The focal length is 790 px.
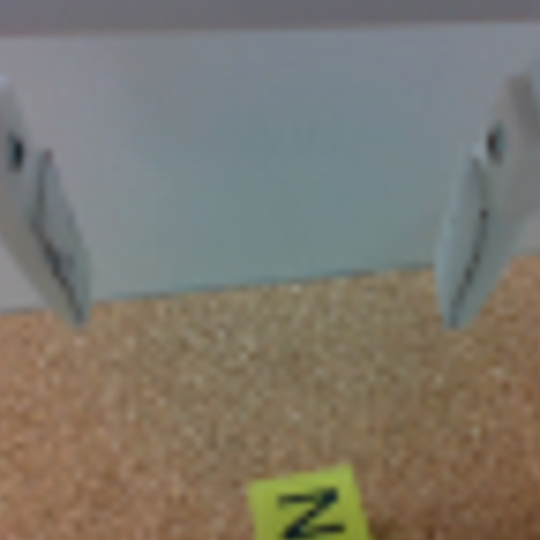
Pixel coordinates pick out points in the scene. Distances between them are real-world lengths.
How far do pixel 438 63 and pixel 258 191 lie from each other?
98 millimetres

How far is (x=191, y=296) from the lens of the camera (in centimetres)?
38.8

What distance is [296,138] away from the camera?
35.6 cm

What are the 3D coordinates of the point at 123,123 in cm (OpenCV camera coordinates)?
(-6.3, -6.3, 34.6)

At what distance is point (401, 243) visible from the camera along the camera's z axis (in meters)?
0.390

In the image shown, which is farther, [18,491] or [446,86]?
[446,86]

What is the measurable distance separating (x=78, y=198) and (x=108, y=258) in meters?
0.034

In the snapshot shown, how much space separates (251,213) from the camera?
1.230 ft

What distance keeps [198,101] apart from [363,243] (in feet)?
0.352

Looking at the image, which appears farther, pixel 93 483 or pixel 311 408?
pixel 311 408

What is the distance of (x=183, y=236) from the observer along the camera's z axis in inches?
14.90

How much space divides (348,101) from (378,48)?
26 mm

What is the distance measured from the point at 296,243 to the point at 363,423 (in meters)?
0.104

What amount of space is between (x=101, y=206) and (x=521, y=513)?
222 millimetres

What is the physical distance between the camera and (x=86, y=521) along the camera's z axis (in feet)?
0.961

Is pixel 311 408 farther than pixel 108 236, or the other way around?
pixel 108 236

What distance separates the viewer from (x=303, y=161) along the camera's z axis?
362mm

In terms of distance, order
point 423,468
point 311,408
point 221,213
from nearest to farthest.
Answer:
point 423,468 < point 311,408 < point 221,213

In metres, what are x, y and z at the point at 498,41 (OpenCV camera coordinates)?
(0.098, -0.098, 0.338)

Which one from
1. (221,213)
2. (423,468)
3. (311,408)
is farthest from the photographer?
(221,213)

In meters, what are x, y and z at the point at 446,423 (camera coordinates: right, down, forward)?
(0.071, 0.063, 0.318)

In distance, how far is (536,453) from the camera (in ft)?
0.995

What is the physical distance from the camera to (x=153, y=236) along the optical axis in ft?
1.238
